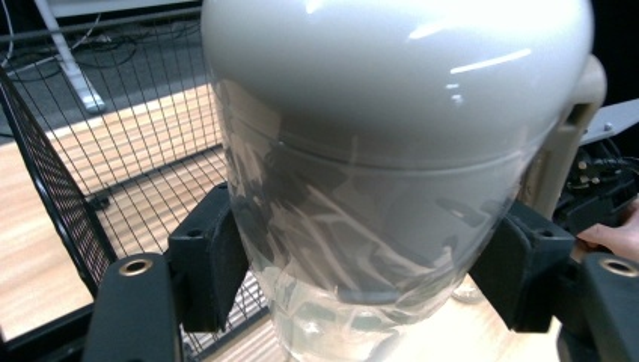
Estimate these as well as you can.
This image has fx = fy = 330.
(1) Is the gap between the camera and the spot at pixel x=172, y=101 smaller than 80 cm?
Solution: Yes.
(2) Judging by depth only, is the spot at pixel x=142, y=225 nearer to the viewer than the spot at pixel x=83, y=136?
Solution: Yes.
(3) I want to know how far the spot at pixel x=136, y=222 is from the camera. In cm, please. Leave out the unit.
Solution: 32.2
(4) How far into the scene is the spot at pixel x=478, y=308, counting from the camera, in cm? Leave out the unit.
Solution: 30.4
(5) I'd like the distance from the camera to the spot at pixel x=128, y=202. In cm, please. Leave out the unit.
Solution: 33.5
